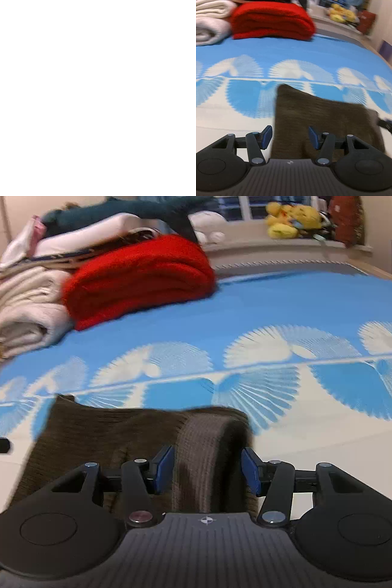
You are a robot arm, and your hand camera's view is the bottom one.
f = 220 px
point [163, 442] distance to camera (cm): 22
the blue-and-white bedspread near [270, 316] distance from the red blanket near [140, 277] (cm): 45
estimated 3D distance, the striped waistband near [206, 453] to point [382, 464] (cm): 23
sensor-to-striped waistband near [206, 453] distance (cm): 19
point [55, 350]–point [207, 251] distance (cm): 92
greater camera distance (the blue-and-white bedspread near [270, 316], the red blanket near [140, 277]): red blanket
